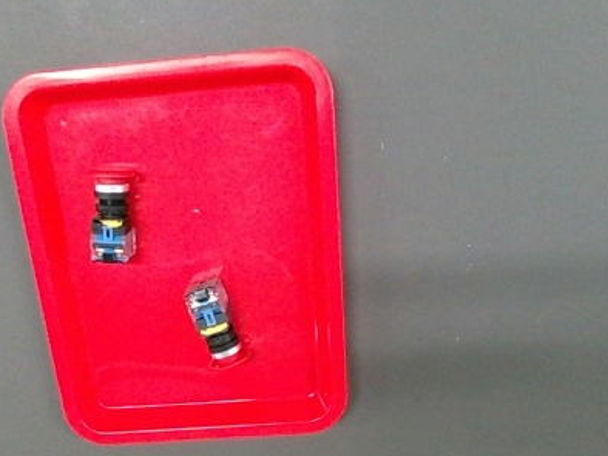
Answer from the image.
[request] For my lab report, what is the width of the red tray?
[reply] The red tray: about 10.5 inches.
[request] Distance of the red tray from the lens?
[reply] Somewhere near 19.8 inches.
